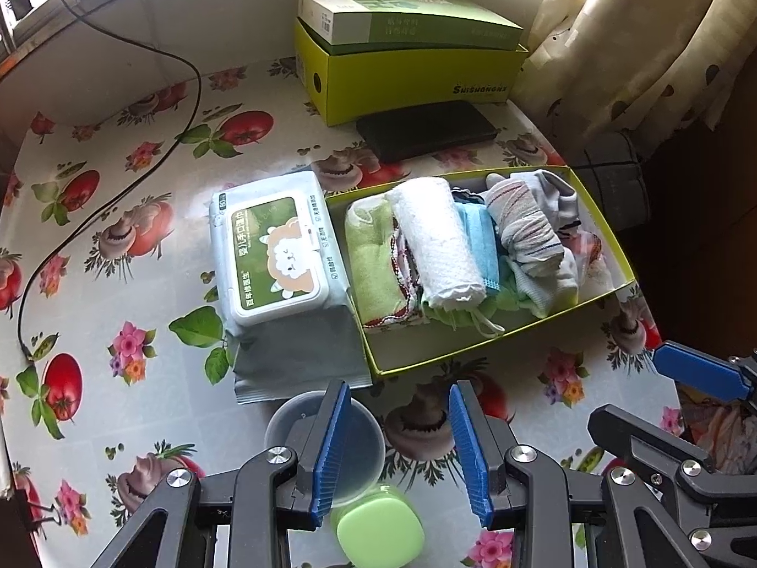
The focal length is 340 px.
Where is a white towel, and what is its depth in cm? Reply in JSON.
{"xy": [452, 284], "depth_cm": 21.0}
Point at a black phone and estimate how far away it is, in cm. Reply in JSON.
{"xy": [397, 134], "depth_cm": 34.2}
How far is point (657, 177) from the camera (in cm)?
65.9
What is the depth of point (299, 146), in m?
0.330
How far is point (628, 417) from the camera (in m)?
0.098
